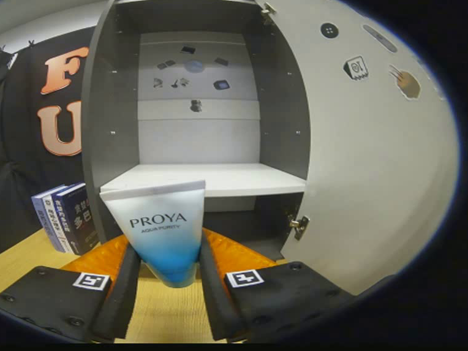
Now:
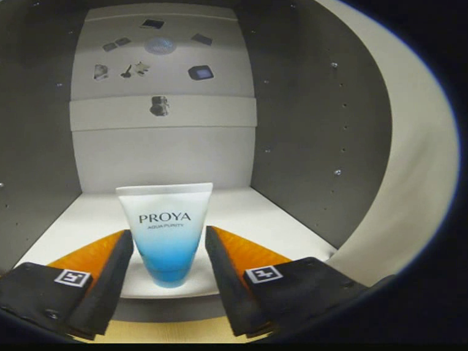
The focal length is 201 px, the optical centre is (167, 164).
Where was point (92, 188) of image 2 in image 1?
[147, 160]
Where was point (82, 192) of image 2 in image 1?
[139, 163]
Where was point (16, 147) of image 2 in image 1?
[115, 117]
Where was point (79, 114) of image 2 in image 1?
[144, 109]
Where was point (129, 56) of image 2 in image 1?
[175, 73]
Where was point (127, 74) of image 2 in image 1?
[175, 85]
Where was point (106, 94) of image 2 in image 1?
[161, 97]
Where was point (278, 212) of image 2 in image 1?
[276, 170]
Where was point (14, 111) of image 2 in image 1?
[115, 98]
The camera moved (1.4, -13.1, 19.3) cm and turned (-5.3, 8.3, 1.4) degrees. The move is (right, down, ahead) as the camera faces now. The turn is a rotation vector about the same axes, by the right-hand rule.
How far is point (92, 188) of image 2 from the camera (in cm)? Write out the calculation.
Same point in image 1: (147, 160)
Lens distortion: too large to triangulate
Depth by eye ~ 43.2 cm
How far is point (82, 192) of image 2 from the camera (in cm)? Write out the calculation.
Same point in image 1: (139, 163)
Lens distortion: too large to triangulate
Depth by eye ~ 43.0 cm
